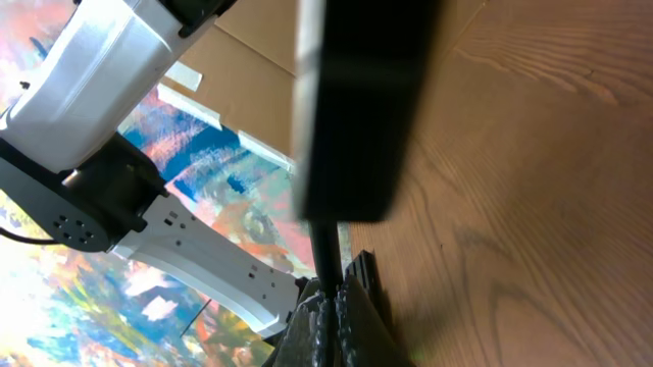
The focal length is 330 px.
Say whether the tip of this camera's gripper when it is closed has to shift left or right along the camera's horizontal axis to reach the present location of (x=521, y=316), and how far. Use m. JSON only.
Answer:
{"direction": "right", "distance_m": 0.187}

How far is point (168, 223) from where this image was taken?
1.140 feet

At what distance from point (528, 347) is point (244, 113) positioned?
2.503 feet

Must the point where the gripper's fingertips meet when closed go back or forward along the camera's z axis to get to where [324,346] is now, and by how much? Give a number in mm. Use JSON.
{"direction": "back", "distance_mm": 31}

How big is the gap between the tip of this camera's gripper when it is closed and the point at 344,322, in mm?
26

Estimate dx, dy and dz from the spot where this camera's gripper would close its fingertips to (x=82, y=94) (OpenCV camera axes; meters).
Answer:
(-0.173, -0.098, 0.140)

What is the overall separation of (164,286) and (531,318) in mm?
1170

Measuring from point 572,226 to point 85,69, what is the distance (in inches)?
16.76

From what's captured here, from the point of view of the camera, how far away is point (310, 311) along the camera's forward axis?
0.077m

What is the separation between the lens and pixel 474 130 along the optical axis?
529 mm

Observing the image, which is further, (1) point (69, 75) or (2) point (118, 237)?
(2) point (118, 237)

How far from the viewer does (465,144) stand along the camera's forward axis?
532mm

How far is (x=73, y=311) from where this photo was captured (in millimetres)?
1208

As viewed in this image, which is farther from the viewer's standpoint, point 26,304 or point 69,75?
point 26,304

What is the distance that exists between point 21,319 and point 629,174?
1755 mm

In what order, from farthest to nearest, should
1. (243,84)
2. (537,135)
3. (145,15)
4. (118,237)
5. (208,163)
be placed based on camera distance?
(208,163)
(243,84)
(537,135)
(118,237)
(145,15)

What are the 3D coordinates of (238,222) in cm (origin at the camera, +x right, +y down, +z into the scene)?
(-26.3, 12.7, 102.2)

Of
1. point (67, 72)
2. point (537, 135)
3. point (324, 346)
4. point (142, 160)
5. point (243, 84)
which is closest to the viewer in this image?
point (324, 346)

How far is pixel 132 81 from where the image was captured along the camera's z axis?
22.9 cm

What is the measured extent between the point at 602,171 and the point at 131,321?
4.784ft

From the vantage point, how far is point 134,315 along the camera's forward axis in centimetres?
122.3

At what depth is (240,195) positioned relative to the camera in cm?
97.9

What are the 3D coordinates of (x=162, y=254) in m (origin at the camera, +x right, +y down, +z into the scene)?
(-0.167, 0.076, 0.343)

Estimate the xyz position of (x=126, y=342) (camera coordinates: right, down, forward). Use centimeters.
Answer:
(-77.4, 62.9, 128.4)

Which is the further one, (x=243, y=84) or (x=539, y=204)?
(x=243, y=84)

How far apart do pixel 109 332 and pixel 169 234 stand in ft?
4.103

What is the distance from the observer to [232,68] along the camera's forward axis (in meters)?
0.813
